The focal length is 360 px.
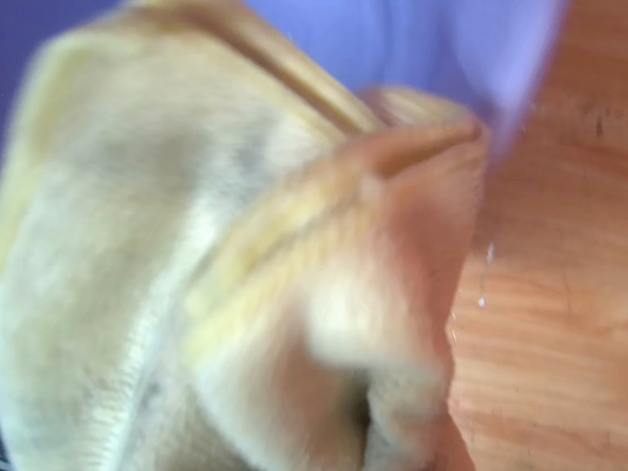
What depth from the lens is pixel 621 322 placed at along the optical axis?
0.698 ft

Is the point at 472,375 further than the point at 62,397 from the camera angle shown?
Yes

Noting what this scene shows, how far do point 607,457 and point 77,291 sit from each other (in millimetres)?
315

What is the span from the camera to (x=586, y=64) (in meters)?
0.218

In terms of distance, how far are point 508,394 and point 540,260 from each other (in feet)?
0.305

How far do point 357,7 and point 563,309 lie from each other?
240mm

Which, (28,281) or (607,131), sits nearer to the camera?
(28,281)

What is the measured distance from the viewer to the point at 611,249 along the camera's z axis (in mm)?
215

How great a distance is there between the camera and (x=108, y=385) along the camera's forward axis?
8.8 centimetres

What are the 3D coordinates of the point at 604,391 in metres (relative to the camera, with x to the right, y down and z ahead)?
(0.202, 0.101, 0.217)

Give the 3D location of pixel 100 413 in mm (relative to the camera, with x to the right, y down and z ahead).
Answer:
(-46, 38, 90)

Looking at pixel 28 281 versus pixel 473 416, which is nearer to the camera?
pixel 28 281

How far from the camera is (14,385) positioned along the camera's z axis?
9.7 centimetres

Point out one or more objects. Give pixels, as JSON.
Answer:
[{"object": "bucket", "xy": [318, 2]}, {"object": "cloth", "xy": [182, 273]}]

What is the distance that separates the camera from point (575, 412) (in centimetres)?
22.2

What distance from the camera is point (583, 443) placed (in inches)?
8.69

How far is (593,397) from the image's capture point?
0.219 meters

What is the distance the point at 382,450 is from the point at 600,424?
0.849 feet
